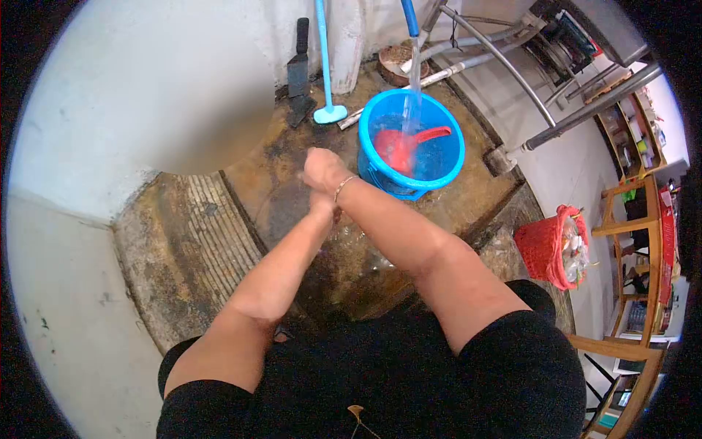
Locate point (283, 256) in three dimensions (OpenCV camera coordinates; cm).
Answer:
(-10.3, 4.7, 32.5)

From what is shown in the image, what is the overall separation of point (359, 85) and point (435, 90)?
1.091 feet

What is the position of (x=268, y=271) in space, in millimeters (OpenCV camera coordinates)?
(-119, 66, 299)

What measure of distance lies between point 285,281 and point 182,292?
490mm

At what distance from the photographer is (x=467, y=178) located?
0.766 meters

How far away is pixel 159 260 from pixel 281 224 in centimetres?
44.4

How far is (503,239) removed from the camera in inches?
22.35

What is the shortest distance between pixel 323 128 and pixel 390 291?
0.566 m

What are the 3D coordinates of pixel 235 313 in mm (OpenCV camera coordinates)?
(-146, 111, 238)

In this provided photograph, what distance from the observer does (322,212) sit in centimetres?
38.1

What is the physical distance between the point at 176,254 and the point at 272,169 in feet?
1.385

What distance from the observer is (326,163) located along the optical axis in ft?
1.251

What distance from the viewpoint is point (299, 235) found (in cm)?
35.0

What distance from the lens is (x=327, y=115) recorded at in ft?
2.164

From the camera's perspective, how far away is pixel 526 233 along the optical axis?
614 mm

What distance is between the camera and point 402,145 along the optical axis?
57.6 centimetres

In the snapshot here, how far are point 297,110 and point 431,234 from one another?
2.113ft

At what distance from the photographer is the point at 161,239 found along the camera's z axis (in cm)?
53.5
